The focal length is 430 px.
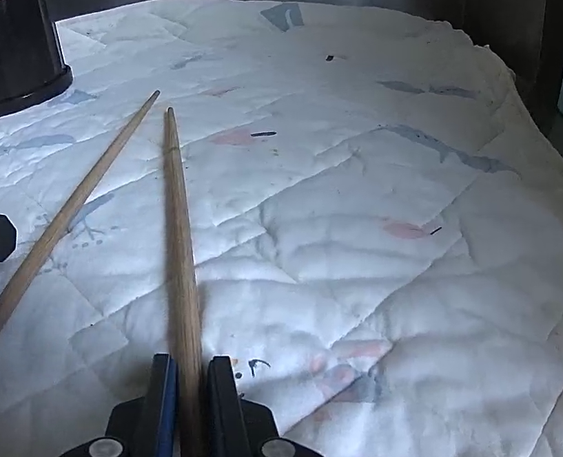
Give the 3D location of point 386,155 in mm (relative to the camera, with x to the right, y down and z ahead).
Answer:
(61, -41, 235)

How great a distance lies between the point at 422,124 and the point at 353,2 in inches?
11.95

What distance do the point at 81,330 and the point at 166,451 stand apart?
0.242ft

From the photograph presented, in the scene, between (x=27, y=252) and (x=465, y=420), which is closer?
(x=465, y=420)

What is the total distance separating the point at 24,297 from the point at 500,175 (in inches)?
10.10

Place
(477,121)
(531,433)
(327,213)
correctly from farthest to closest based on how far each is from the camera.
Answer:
1. (477,121)
2. (327,213)
3. (531,433)

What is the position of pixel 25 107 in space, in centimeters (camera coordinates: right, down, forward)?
(-22.4, -11.5, 32.0)

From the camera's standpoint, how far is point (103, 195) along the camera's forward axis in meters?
0.203

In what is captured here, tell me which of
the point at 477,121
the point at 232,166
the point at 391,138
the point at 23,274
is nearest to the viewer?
the point at 23,274

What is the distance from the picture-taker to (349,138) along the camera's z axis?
25.1 centimetres

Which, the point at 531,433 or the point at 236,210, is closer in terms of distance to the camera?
the point at 531,433

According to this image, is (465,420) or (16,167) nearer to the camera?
(465,420)

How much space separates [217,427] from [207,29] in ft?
1.501

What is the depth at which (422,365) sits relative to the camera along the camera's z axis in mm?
129

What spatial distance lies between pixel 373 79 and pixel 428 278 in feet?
0.753

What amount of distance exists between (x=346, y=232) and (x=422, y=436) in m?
0.093

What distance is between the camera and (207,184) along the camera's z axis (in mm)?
207

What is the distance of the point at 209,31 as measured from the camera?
0.447 meters

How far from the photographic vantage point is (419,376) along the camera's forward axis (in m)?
0.125

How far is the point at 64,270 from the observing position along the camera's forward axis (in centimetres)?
15.9

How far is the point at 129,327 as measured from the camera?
0.453ft

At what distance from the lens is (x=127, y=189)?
0.204m

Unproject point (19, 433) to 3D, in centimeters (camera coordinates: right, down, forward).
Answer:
(-7.9, 6.4, 10.1)
